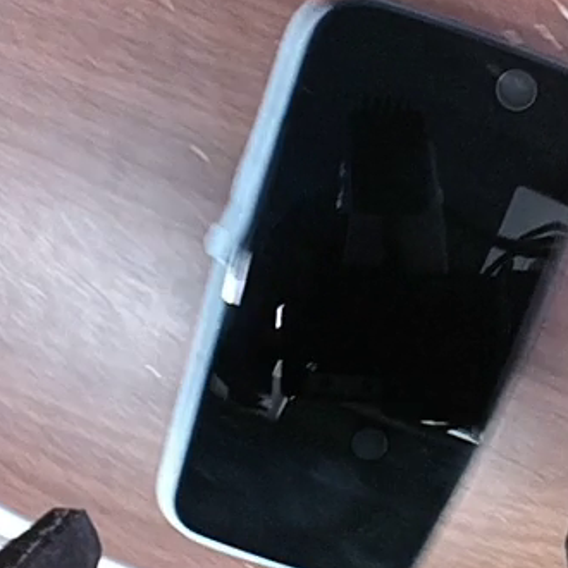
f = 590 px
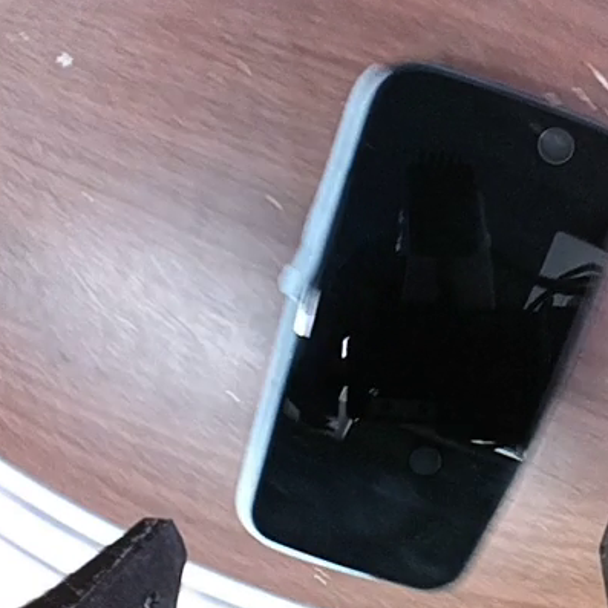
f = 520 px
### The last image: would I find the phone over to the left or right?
right

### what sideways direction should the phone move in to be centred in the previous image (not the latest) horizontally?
left

